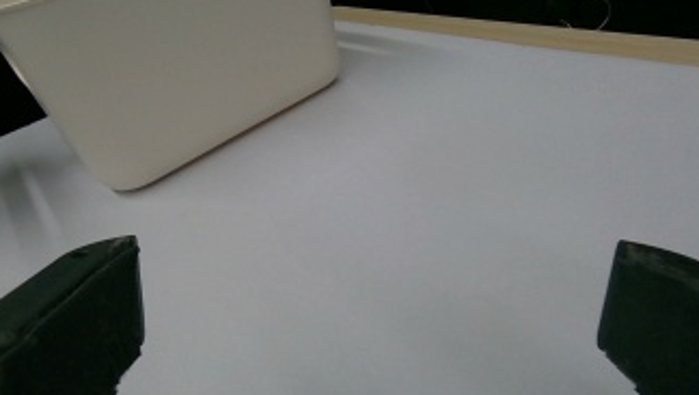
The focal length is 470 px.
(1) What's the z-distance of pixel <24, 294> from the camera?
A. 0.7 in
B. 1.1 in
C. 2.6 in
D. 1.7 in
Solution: C.
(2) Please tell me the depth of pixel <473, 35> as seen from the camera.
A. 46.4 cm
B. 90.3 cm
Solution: A.
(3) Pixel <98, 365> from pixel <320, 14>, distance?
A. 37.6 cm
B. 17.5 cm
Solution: A.
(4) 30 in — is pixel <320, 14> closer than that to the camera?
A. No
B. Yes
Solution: B.
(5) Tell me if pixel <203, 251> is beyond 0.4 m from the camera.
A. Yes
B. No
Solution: B.
